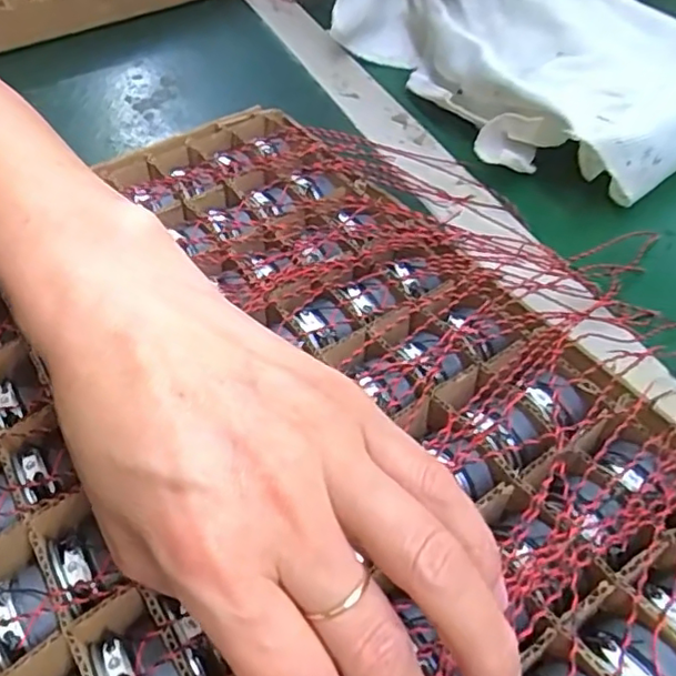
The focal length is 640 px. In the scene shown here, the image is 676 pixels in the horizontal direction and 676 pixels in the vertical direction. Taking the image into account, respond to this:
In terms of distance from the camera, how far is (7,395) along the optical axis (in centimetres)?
26.2

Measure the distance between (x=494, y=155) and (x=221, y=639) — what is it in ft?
1.05

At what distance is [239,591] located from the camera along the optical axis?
14.4 centimetres

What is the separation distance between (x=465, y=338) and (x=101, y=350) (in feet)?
0.52

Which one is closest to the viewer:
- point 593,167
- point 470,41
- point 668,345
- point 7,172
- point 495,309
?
point 7,172

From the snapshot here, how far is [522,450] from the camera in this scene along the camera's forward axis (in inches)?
9.65

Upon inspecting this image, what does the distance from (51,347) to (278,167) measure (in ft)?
0.68

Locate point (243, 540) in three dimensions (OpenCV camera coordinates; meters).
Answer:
(-0.022, 0.046, 0.146)

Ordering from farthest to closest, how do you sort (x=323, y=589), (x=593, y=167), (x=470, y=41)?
(x=470, y=41)
(x=593, y=167)
(x=323, y=589)

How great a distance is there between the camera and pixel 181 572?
5.68 inches

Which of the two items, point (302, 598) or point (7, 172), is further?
point (7, 172)

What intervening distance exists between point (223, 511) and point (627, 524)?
0.15m

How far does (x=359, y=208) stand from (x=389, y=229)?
23 millimetres

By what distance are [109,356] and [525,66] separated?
368mm

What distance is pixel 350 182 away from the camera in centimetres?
34.7

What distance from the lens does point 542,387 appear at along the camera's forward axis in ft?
0.86

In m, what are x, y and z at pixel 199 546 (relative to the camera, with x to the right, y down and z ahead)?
(-0.031, 0.046, 0.142)

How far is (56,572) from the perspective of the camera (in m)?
0.21

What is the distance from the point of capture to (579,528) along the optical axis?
0.23 metres

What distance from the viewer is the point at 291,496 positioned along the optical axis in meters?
0.15

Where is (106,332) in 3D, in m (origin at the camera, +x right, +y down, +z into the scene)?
(-0.065, -0.002, 0.173)

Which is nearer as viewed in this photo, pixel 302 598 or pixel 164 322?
pixel 302 598

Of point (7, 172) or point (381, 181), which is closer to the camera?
point (7, 172)
